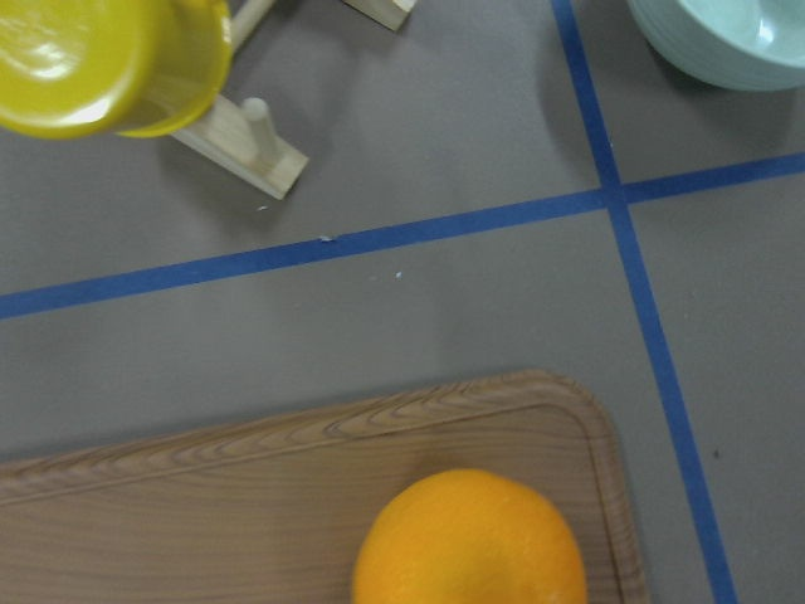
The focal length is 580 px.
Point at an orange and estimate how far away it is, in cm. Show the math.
Position in the image: (468, 535)
Edges: (366, 536), (572, 536)
Apparent span = 572 − 366 = 206 px
True span ≈ 6.9 cm
Depth = focal length × true span / apparent span = 580 × 6.9 / 206 = 19.4 cm
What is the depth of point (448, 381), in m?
0.25
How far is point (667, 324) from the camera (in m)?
0.27
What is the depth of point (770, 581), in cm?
25.1
